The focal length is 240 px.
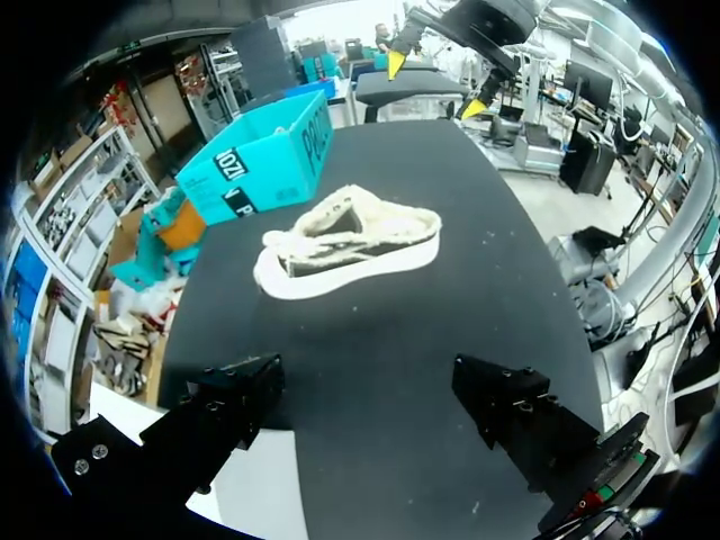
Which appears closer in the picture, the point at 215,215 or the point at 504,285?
the point at 504,285

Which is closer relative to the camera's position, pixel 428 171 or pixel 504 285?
pixel 504 285

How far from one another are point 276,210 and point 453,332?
403mm

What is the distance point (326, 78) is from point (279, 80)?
0.35 m

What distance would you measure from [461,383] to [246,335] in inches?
12.00

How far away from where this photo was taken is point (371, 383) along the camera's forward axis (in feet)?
0.82

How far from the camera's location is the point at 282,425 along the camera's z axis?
0.23 meters

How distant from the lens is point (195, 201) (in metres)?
0.41

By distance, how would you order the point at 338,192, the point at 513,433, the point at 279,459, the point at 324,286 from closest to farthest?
1. the point at 513,433
2. the point at 279,459
3. the point at 338,192
4. the point at 324,286

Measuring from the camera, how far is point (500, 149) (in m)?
1.71

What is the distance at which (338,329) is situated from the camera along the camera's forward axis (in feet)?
0.96

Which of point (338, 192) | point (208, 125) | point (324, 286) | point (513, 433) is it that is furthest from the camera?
point (208, 125)

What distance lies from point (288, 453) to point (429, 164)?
1.881ft

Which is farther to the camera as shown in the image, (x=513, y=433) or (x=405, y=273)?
(x=405, y=273)

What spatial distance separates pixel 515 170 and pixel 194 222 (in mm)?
2469

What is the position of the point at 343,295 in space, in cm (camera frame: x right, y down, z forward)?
(-3.1, 2.5, 32.0)

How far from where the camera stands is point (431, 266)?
0.33 metres

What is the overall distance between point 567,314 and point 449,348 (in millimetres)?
192

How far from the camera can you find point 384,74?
146.3 cm

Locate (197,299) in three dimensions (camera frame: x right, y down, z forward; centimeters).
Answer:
(-31.2, 4.3, 35.8)

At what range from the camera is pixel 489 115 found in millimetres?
2299

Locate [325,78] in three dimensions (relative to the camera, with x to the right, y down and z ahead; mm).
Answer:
(-274, -1331, 1166)

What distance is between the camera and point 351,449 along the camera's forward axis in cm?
20.8
